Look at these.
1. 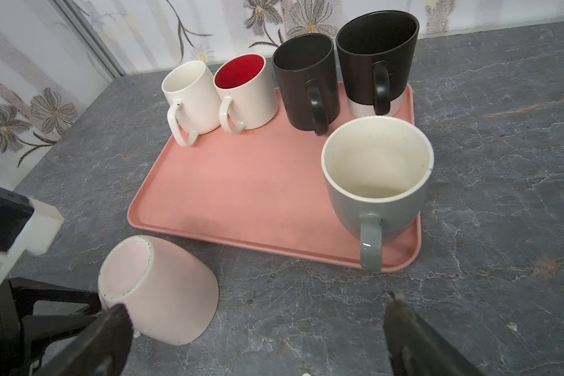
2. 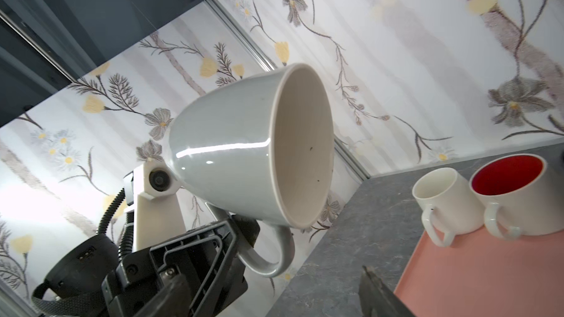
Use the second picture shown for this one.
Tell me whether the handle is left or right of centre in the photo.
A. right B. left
A
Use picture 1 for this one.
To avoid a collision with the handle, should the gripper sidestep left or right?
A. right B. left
A
